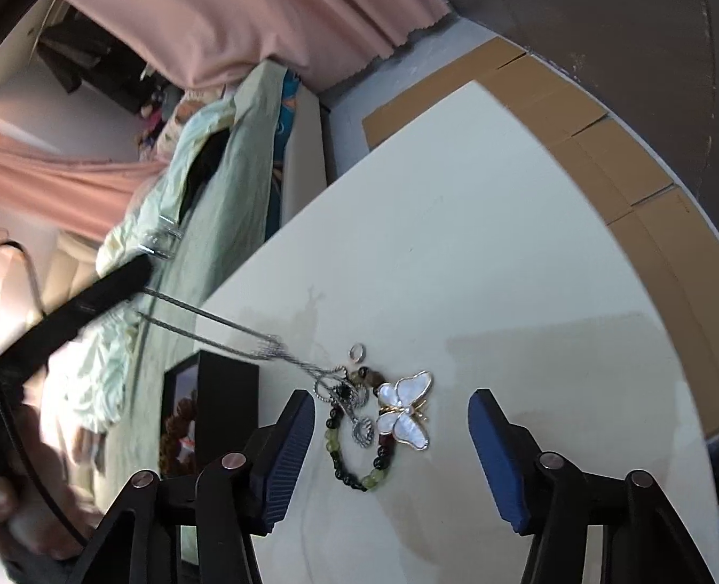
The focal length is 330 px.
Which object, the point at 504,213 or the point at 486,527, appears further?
the point at 504,213

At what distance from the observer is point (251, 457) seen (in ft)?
0.26

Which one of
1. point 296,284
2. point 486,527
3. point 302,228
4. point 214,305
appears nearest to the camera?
point 486,527

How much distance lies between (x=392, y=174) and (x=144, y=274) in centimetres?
18.7

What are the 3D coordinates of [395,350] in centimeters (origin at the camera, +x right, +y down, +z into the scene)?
(2.0, 3.3, 18.4)

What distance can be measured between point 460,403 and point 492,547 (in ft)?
0.24

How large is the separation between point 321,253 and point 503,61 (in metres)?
1.07

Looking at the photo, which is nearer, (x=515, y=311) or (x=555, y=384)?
(x=555, y=384)

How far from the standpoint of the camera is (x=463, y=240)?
177 mm

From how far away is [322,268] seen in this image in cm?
26.1

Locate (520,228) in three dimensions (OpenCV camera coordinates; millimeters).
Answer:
(82, -34, 154)

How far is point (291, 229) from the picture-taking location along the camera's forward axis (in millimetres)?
321

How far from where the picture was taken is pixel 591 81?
0.54 metres

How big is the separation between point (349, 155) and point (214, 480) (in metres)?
1.26

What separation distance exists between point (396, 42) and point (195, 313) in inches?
58.28

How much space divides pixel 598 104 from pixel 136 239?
1638 millimetres

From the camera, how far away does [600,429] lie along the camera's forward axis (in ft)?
0.31

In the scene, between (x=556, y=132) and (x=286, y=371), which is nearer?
(x=286, y=371)

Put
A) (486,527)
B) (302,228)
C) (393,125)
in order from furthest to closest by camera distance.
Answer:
(393,125) > (302,228) > (486,527)

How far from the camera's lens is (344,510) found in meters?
0.17

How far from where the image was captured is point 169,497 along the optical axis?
6.2 centimetres

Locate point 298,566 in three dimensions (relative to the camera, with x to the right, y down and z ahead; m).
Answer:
(-0.049, 0.192, 0.170)

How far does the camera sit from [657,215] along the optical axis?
0.41 metres
